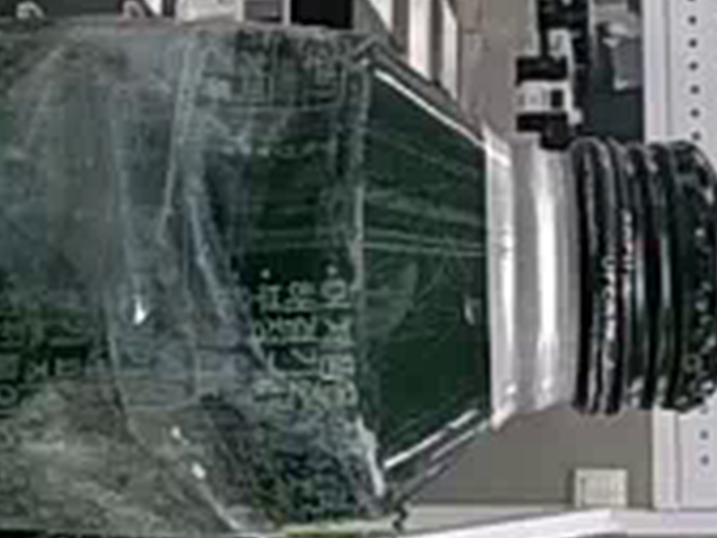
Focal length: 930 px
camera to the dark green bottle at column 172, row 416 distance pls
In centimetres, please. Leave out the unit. 9.4
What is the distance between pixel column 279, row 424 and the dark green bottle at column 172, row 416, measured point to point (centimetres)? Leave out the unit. 1.0
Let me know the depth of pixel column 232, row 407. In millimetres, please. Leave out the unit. 93
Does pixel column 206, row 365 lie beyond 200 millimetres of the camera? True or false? False.
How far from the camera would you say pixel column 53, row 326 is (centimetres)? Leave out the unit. 9.5
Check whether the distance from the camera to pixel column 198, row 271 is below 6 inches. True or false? True.
